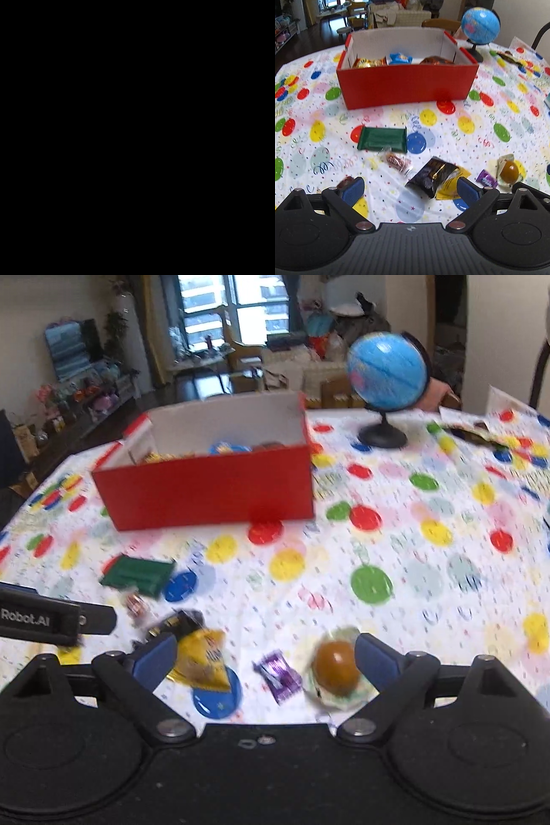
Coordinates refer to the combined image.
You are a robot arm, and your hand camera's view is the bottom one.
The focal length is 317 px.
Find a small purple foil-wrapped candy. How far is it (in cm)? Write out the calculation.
Position in the image: (279, 671)
Edge pixels: (266, 684), (291, 667)
Size in pixels = sqrt((291 - 266)**2 + (684 - 667)**2) = 30 px
Physical size ~ 2.5 cm
Distance from the camera = focal length * physical size / size in pixels = 317 * 2.5 / 30 = 26.4 cm
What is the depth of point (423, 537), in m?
0.35
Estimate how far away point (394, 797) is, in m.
0.04
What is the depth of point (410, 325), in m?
1.49
